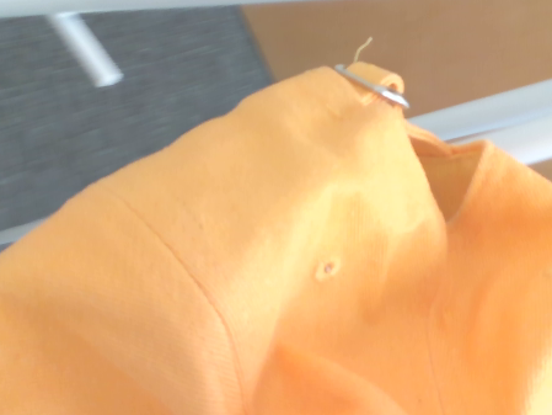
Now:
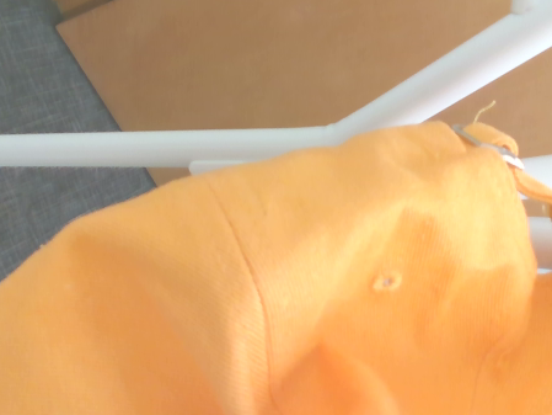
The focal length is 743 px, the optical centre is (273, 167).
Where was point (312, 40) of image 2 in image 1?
out of view
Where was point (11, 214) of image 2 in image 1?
[165, 141]
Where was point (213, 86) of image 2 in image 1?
[374, 24]
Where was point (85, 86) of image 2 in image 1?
[238, 20]
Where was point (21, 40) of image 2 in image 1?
out of view
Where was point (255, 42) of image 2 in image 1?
out of view
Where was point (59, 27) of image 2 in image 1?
out of view
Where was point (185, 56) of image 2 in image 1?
out of view
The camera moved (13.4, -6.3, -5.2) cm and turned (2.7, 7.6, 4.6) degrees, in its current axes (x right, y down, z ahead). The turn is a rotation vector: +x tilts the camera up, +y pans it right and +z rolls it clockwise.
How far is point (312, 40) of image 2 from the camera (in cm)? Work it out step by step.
In image 1: out of view, so can't triangulate
Estimated depth ≈ 173.8 cm
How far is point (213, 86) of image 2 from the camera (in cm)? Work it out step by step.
In image 1: (374, 24)
Lens distortion: small
Corrected for the turn = (374, 24) rotated by (-2.7, -7.6, -4.6) degrees = (264, 57)
Parallax in x = 264 − 213 = 51 px
Pixels from centre = 264 − 273 = -9 px
Depth = (focal length × move right − pixels from centre × move ahead) / parallax = (743 × 13.4 − (-9) × (-5.2)) / 51 = (9956.2 − 46.8) / 51 = 9909.4 / 51 = 194.3 cm
